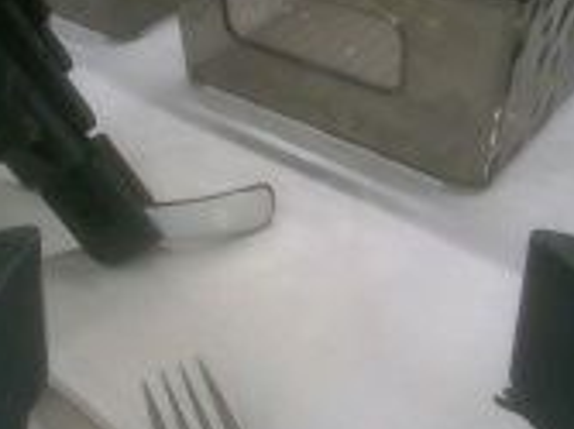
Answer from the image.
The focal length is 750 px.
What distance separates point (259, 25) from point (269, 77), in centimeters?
My estimate is 2.3 centimeters.
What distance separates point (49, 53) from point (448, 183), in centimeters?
My estimate is 15.2 centimeters.
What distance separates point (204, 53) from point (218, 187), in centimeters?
My estimate is 7.3 centimeters.
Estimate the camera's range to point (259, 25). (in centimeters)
Around 29.8 centimeters.
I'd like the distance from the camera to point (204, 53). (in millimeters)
The camera is 329 millimeters from point (204, 53).
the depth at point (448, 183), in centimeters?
Point (448, 183) sits about 28.8 centimeters away.
